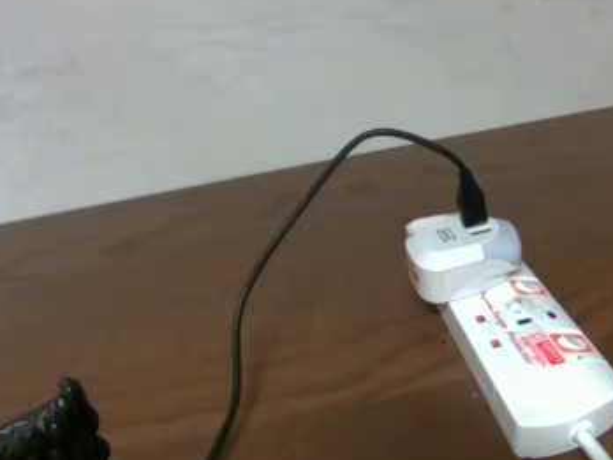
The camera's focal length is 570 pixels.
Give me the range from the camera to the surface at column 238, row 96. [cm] Roughly 58.8 centimeters
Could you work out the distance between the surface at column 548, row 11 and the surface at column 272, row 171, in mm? Roughly 338 millimeters
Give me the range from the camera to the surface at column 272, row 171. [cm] Roughly 63.1 centimeters
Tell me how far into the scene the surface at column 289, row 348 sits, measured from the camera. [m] Roughly 0.373 meters
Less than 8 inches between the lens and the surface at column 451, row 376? No
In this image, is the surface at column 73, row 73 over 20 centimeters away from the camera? Yes
